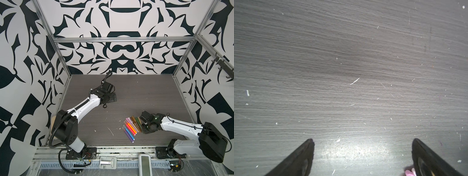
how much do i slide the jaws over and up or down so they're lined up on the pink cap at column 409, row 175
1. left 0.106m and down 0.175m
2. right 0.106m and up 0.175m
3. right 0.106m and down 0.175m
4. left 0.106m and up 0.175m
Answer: 3
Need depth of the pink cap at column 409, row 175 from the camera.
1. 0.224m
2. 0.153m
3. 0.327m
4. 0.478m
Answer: 1
